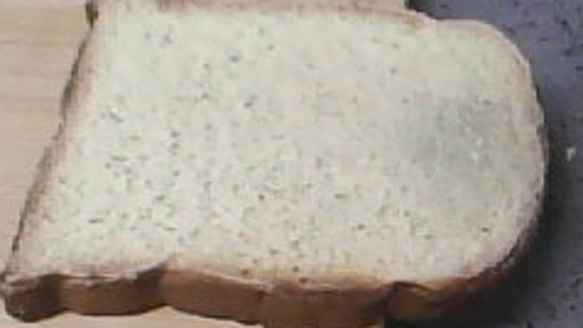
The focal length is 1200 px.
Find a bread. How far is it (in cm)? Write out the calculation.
Pixel: (273, 165)
Endpoints: (45, 155), (542, 174)
Apparent size = sqrt((542 - 45)^2 + (174 - 155)^2) = 497 px
Actual size: about 13.4 cm
Distance = focal length * actual size / apparent size = 1200 * 13.4 / 497 = 32.4 cm
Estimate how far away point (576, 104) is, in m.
0.38
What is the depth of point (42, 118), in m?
0.36
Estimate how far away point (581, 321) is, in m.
0.33
